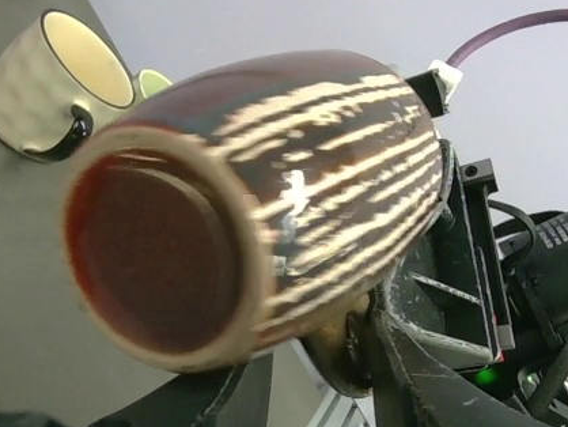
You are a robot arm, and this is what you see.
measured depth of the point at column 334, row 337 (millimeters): 133
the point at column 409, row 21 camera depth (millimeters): 657
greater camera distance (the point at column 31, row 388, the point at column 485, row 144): point at column 485, row 144
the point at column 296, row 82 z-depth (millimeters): 109
